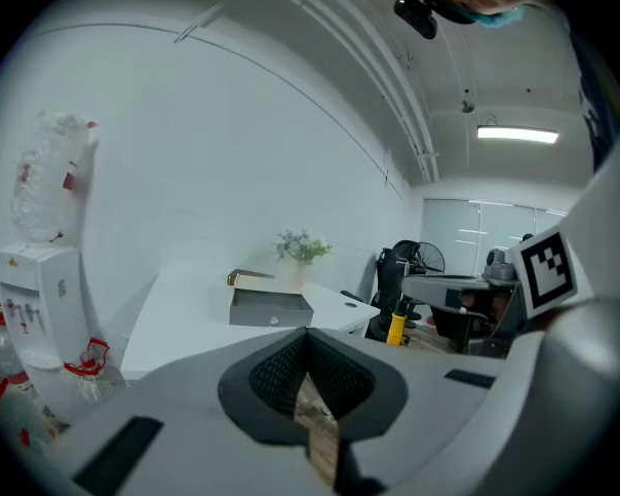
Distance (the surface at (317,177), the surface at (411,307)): 5.5 feet
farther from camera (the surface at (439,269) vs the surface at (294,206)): The surface at (439,269)
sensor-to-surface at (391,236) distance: 7.5 feet
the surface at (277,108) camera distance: 2.7 feet
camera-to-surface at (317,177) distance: 3.7 feet
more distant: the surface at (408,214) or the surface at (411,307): The surface at (408,214)
